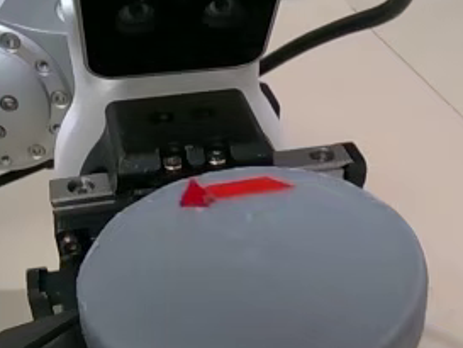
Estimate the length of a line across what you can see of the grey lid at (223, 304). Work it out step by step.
True size ~ 4.5 cm
Endpoints: (82, 319), (426, 284)
Size in pixels = sqrt((426 - 82)**2 + (319 - 284)**2) = 346 px
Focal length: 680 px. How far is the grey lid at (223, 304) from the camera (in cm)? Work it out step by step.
Distance from the camera = focal length * true size / size in pixels = 680 * 4.5 / 346 = 8.8 cm
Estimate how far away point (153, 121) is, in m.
0.16
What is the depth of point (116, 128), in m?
0.15
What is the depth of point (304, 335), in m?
0.08
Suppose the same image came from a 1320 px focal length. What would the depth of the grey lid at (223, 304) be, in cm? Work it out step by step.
Distance from the camera = focal length * true size / size in pixels = 1320 * 4.5 / 346 = 17.2 cm
